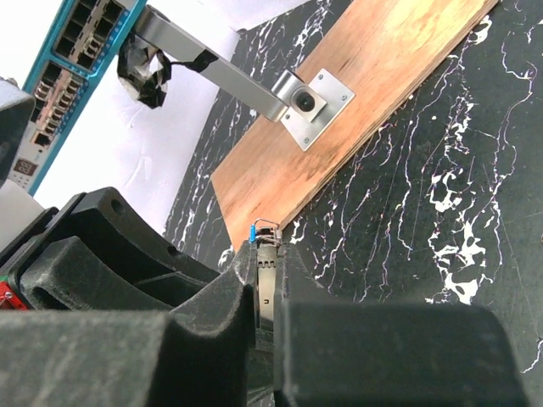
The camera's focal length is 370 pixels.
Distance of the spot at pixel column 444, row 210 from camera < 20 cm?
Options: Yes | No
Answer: No
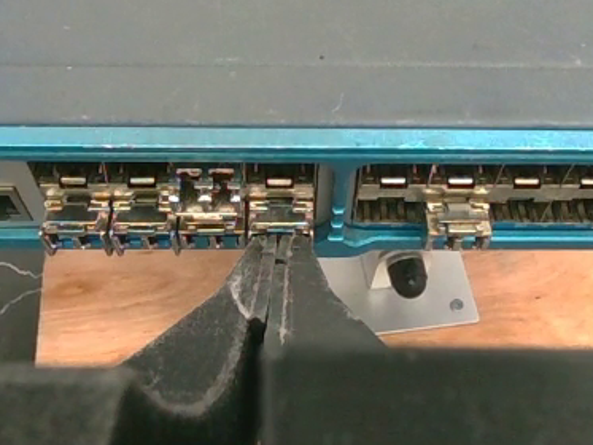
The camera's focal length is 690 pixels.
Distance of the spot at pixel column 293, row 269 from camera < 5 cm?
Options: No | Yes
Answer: No
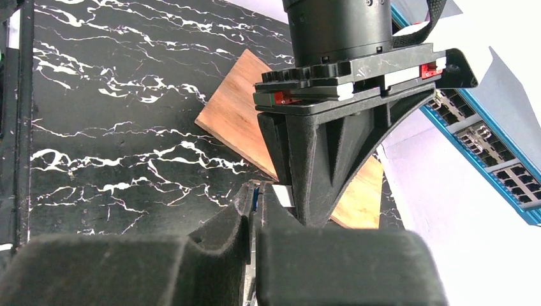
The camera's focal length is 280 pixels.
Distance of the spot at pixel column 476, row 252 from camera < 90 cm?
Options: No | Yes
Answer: Yes
